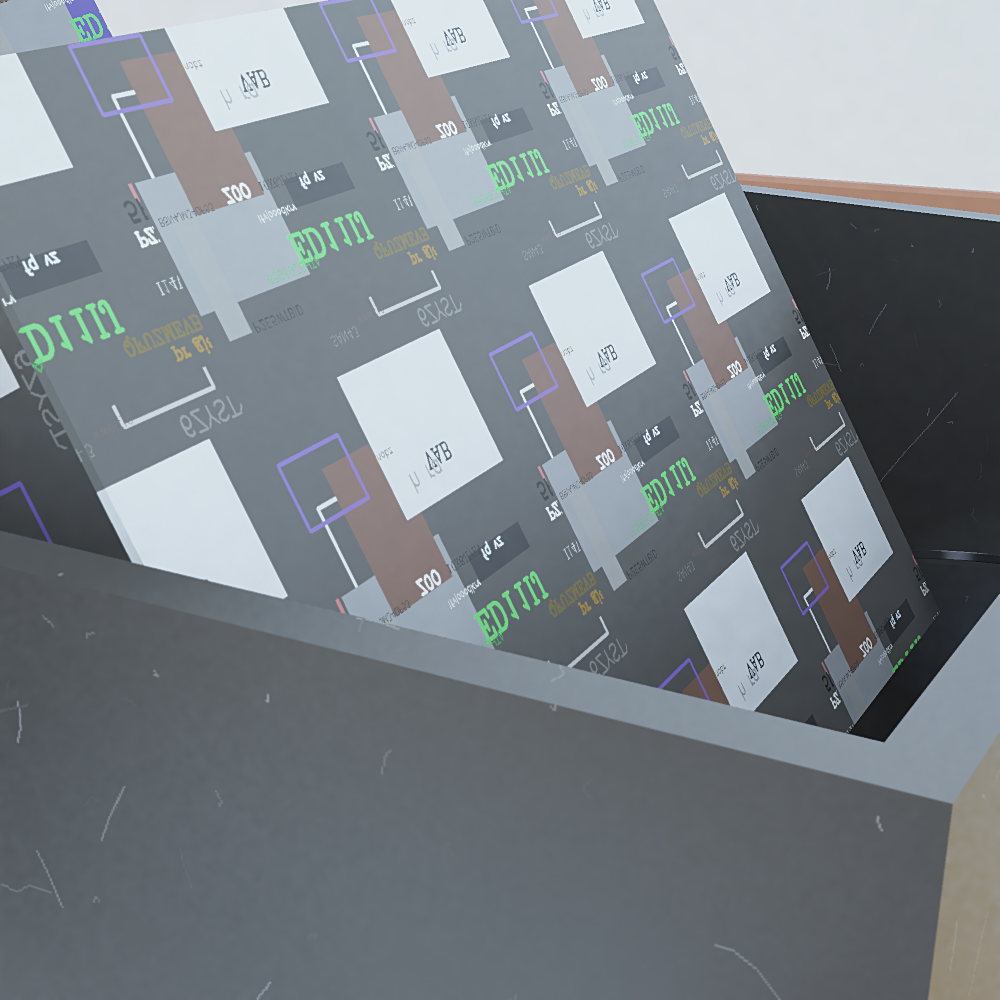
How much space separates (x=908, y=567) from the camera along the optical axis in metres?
0.430

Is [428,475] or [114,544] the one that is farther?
[428,475]

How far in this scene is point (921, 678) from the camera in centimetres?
48.3

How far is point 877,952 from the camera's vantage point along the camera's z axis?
17.6cm

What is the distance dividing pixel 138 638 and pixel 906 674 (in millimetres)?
312

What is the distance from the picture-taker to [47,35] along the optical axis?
475 mm

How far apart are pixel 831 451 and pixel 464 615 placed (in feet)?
0.493

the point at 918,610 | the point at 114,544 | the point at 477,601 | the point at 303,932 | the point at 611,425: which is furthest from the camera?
the point at 918,610

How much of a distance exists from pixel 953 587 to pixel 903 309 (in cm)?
6.9

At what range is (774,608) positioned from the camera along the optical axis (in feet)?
1.222

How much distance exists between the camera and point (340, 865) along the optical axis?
0.203 metres

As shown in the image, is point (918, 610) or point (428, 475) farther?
point (918, 610)

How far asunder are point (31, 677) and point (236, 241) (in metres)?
0.085

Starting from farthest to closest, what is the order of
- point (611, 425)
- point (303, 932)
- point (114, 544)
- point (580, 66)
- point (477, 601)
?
point (580, 66) → point (611, 425) → point (477, 601) → point (114, 544) → point (303, 932)

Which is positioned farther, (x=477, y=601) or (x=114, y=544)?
(x=477, y=601)

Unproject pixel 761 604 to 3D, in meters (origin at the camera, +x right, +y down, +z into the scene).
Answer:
(0.050, 0.020, 0.369)

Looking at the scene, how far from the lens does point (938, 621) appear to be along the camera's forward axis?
0.477m

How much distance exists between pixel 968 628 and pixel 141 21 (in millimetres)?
3711

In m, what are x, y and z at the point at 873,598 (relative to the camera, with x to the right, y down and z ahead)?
(0.079, 0.021, 0.410)

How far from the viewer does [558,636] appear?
1.017ft

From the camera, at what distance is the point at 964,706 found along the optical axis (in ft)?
0.618

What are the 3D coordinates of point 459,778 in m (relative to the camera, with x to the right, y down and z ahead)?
(-0.004, 0.028, 0.193)

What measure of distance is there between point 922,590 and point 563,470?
135mm
